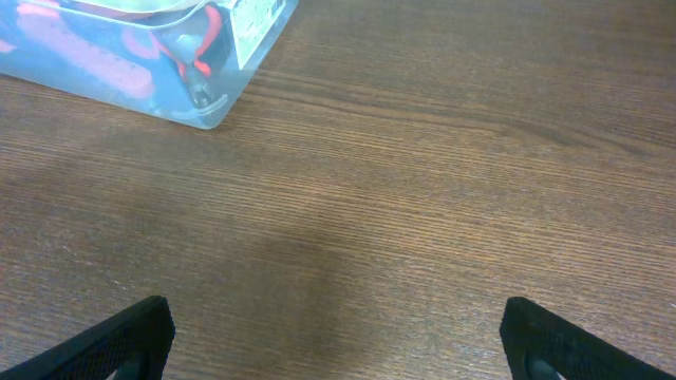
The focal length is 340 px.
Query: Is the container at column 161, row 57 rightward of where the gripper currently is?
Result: No
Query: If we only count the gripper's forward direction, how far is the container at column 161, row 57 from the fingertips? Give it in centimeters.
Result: About 12.9 cm
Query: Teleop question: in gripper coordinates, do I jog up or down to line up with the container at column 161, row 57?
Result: Up
